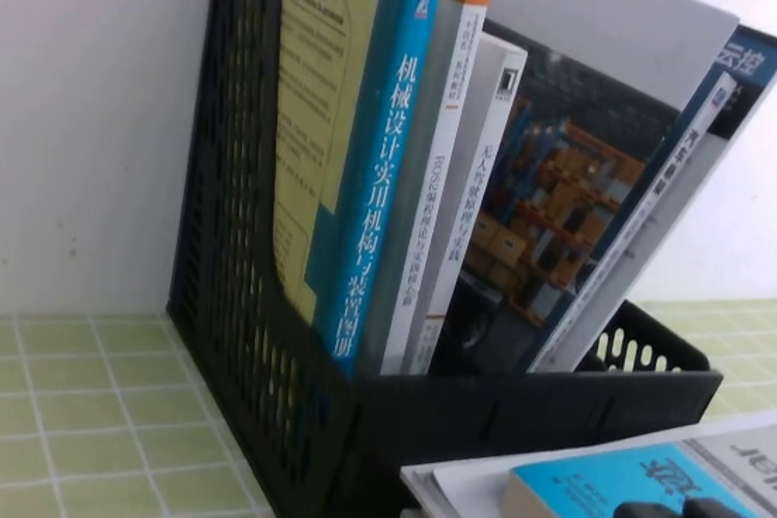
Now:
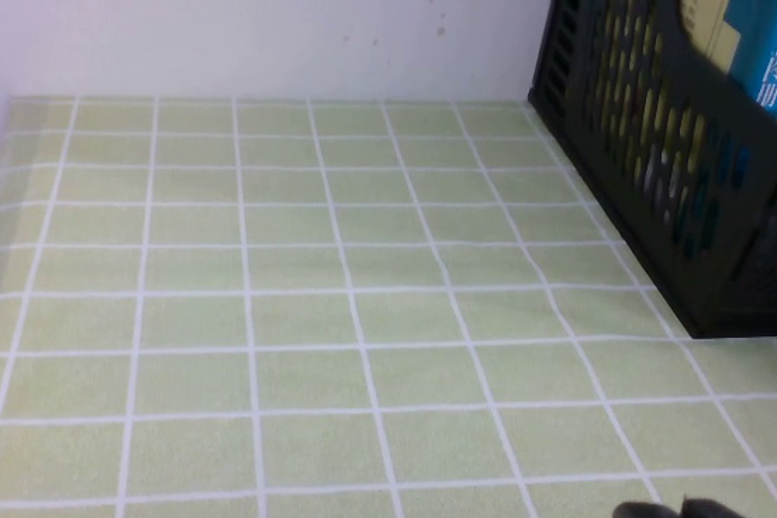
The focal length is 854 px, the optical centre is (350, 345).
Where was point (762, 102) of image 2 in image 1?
[338, 352]
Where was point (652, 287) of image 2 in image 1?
[267, 508]
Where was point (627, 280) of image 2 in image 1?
[245, 503]
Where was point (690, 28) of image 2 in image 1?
[282, 280]
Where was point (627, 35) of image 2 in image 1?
[238, 274]
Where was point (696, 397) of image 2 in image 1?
out of view
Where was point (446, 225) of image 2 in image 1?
[72, 457]
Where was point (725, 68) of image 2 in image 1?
[309, 321]
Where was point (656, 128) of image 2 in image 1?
[264, 362]
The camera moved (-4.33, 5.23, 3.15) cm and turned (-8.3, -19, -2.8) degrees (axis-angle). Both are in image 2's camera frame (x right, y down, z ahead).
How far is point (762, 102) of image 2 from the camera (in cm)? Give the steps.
Match in image 1: (338, 352)
Lens distortion: small
With the camera's turn undone = (338, 352) rotated by (8.3, 19, 2.8) degrees = (635, 230)
Shift in y = 230 - 102 = 128 px
Pixels from centre = 230 - 345 = -115 px
Depth = (focal length * move down - pixels from centre * move ahead) / shift = (854 * 5.23 - (-115) * 3.15) / 128 = (4466.42 - (-362.25)) / 128 = 4828.67 / 128 = 37.7 cm
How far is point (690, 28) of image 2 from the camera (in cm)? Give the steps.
Match in image 1: (282, 280)
Lens distortion: small
With the camera's turn undone = (282, 280) rotated by (8.3, 19, 2.8) degrees = (579, 152)
Shift in y = 152 - 28 = 124 px
Pixels from centre = 152 - 345 = -193 px
Depth = (focal length * move down - pixels from centre * move ahead) / shift = (854 * 5.23 - (-193) * 3.15) / 124 = (4466.42 - (-607.95)) / 124 = 5074.37 / 124 = 40.9 cm
